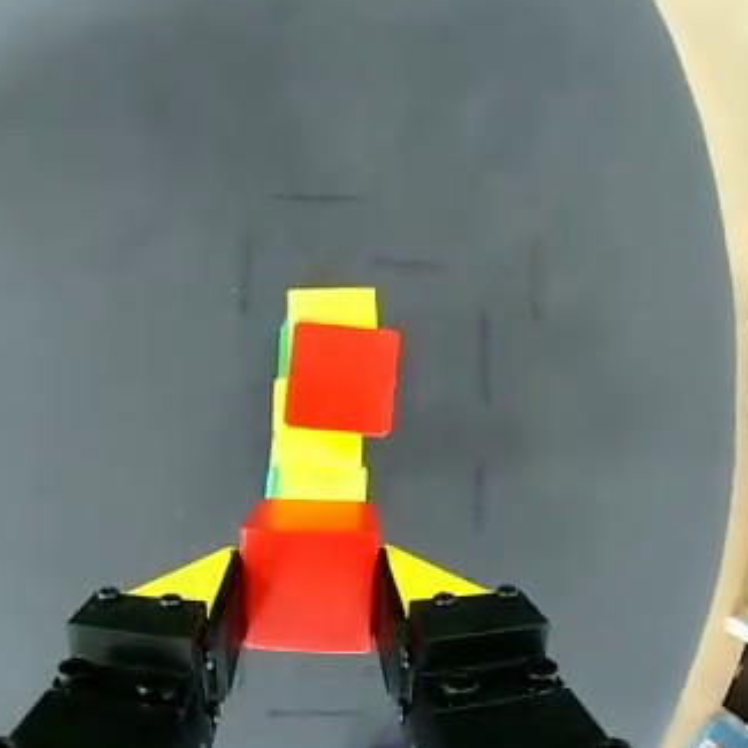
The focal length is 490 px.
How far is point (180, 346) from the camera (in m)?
0.249
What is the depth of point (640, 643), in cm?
24.8
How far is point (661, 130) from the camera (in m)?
0.267
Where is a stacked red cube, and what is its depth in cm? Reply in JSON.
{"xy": [341, 374], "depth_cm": 13.2}
